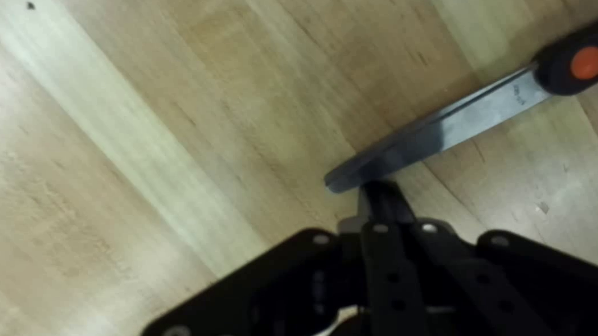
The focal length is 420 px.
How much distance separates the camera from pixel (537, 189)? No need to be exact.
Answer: I'd say 17 cm.
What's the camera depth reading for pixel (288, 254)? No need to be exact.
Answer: It's roughly 11 cm from the lens.
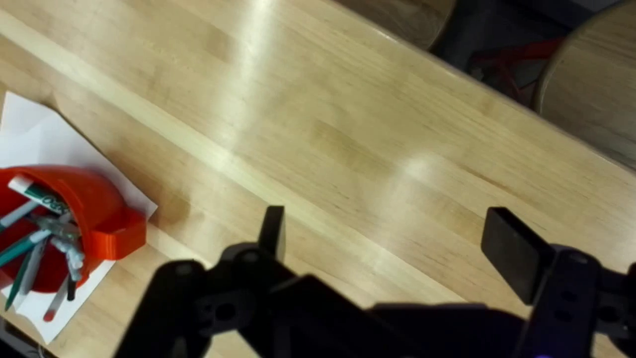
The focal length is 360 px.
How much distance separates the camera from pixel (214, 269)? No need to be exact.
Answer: I'd say 11 cm.
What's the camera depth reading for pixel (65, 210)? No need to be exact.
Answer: It's roughly 43 cm from the lens.
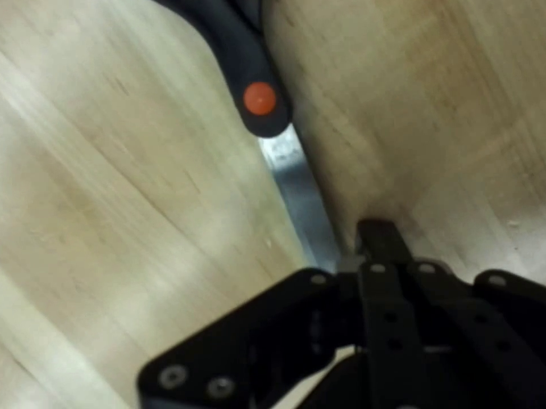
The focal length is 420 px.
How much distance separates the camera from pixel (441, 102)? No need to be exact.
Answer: I'd say 15 cm.
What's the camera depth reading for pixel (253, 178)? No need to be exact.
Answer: It's roughly 16 cm from the lens.
